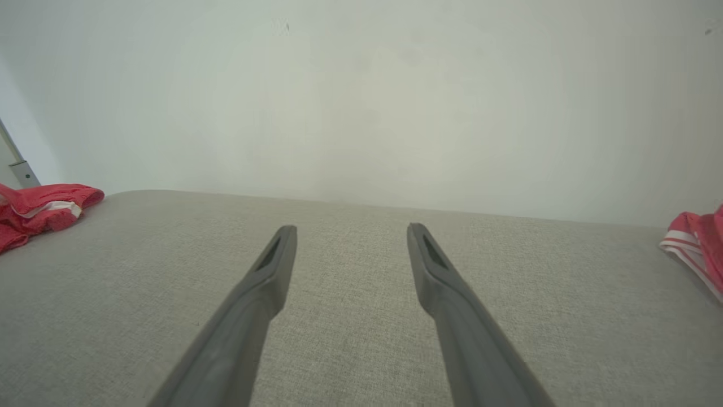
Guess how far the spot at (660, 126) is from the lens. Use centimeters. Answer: approximately 35.9 cm
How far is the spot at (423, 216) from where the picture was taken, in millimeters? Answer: approximately 344 mm
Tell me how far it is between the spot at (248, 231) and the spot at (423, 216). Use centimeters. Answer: approximately 21.1 cm
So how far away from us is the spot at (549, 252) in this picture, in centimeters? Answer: approximately 25.8 cm
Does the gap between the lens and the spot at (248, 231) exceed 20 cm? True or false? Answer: true
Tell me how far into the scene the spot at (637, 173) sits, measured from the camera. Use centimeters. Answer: approximately 39.1 cm
